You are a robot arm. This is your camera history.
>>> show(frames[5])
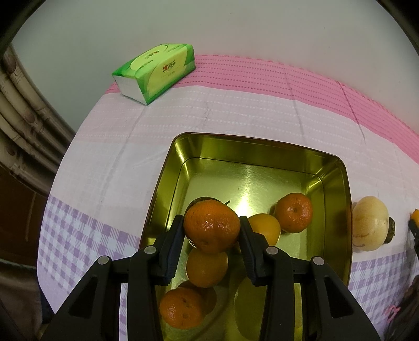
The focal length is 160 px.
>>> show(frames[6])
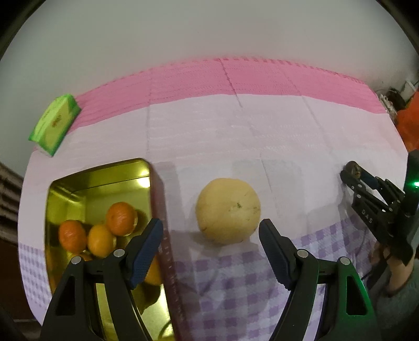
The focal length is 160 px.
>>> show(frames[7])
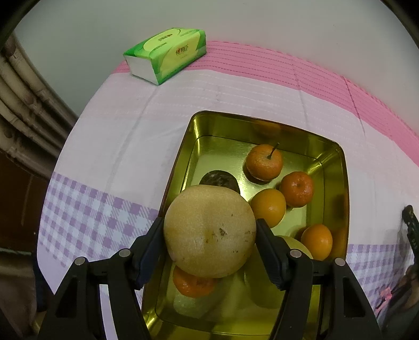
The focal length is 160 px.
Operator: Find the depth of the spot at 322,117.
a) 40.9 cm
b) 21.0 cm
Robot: b
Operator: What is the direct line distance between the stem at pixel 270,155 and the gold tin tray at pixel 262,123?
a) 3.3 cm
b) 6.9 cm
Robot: a
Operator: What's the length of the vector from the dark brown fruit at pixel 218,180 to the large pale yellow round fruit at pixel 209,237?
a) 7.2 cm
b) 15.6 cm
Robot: a
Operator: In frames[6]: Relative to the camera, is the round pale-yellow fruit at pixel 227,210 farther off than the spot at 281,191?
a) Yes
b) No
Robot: b
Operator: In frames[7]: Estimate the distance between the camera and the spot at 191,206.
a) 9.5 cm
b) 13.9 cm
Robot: a
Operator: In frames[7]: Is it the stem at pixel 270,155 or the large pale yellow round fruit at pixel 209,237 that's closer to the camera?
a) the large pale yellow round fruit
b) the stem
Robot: a
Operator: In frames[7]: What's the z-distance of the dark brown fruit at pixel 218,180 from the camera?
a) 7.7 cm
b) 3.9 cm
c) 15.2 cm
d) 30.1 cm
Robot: c
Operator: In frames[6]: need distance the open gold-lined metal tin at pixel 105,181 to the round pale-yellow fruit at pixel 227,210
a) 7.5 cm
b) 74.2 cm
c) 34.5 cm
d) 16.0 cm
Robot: d
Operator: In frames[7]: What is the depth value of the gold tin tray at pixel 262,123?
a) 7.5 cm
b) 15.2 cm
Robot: b
